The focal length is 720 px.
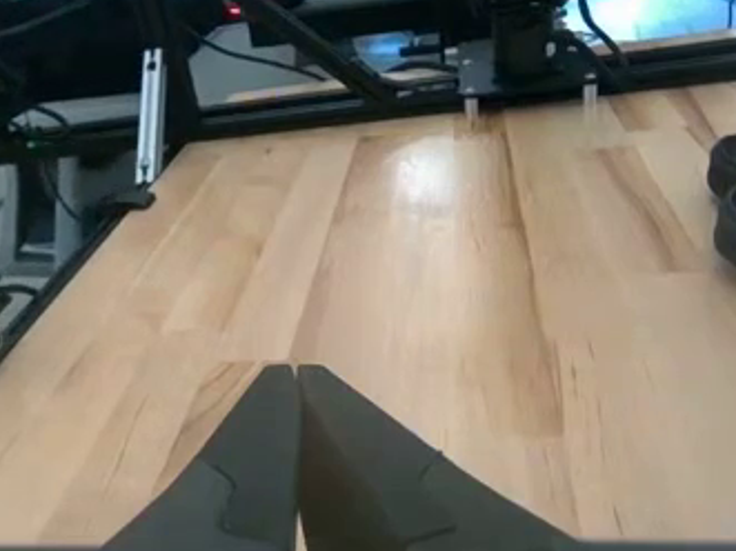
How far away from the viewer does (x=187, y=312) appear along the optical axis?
0.473 metres

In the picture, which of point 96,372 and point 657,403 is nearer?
point 657,403

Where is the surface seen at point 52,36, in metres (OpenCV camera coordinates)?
(-0.374, -0.285, 0.797)

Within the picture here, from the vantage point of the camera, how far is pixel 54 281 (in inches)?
20.50

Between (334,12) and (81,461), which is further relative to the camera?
(334,12)

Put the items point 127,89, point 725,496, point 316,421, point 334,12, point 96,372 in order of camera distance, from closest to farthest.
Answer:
1. point 316,421
2. point 725,496
3. point 96,372
4. point 127,89
5. point 334,12

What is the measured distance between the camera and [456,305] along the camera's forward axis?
44.6 cm

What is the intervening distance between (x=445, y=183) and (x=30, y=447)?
0.380 m

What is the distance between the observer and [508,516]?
0.066m

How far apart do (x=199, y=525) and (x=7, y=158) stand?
0.871 metres

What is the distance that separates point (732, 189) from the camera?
0.464 metres

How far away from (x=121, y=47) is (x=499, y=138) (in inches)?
18.79

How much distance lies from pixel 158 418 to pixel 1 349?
0.485 ft

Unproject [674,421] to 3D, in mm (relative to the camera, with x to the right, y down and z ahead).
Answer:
(132, 64, 347)

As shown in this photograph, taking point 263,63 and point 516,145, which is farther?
point 263,63

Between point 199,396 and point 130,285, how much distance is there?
0.158 meters

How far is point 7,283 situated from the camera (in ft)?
1.576

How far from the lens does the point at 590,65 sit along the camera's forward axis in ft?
2.397

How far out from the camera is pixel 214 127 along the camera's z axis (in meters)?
0.779

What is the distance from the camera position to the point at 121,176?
0.772m

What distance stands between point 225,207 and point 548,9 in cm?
35.7

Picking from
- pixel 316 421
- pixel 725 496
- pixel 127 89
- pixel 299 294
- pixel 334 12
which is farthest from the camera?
pixel 334 12

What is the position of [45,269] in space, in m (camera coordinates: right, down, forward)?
(-0.274, -0.004, 0.575)
